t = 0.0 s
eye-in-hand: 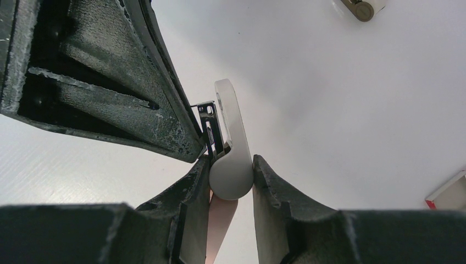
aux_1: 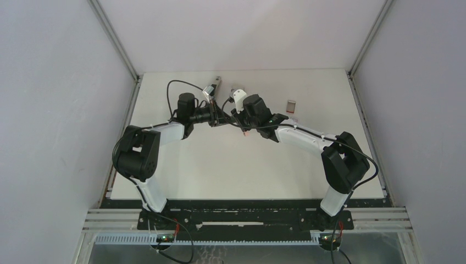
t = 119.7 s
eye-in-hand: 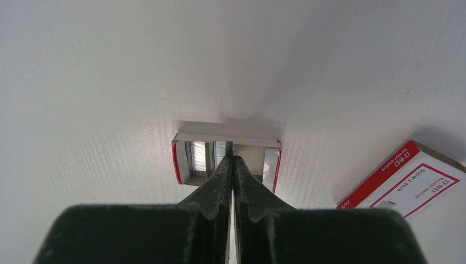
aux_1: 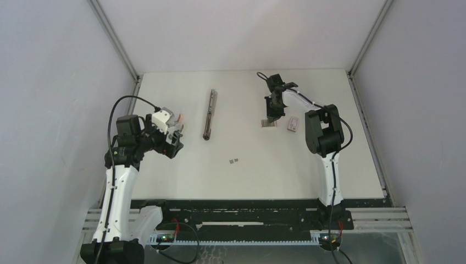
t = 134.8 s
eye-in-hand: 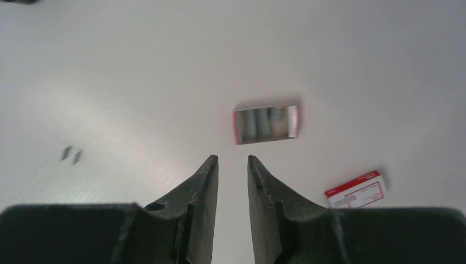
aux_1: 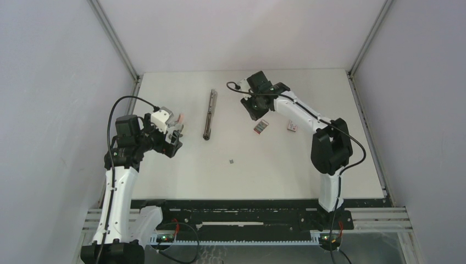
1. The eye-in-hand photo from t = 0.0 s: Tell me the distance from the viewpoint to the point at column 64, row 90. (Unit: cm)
10.0
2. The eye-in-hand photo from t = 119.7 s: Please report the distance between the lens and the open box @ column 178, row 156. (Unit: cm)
15.3
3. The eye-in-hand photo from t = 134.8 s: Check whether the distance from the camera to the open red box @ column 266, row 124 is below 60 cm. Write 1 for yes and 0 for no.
1
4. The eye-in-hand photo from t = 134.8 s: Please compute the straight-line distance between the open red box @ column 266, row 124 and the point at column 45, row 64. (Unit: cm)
23.1
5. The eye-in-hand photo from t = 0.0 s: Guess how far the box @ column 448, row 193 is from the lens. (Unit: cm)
29.1
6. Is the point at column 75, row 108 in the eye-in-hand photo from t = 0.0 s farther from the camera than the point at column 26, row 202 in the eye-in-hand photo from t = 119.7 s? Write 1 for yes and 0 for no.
0
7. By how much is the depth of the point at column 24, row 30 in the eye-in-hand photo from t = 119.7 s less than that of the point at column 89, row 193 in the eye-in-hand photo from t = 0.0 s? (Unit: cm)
12.4
